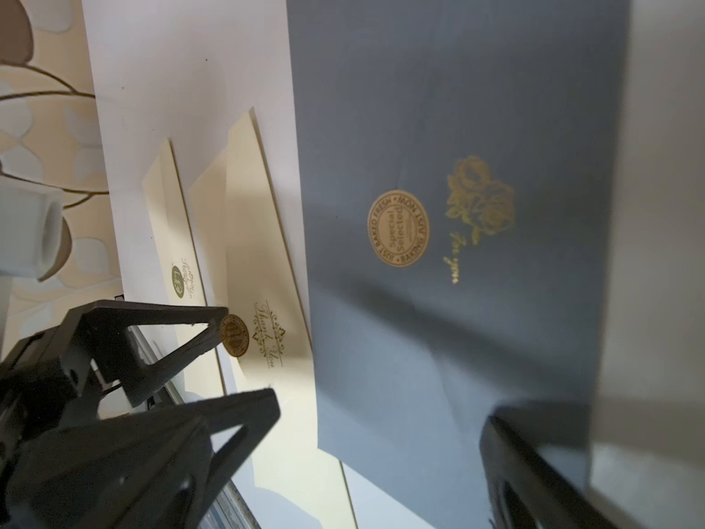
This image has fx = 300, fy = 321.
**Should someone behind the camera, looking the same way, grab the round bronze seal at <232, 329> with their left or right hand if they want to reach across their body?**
right

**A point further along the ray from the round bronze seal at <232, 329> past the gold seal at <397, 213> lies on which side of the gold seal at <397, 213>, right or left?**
right

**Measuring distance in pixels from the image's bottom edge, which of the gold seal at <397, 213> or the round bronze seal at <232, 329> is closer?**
the round bronze seal

